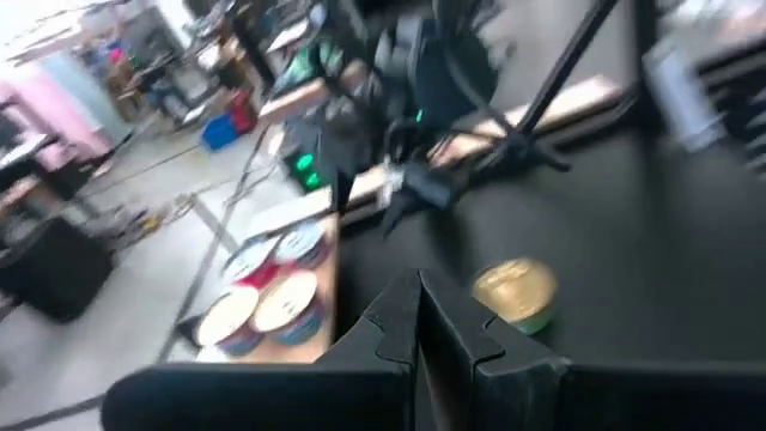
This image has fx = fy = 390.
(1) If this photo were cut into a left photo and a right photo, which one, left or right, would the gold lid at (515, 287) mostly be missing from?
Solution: left
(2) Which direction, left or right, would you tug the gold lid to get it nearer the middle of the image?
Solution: left
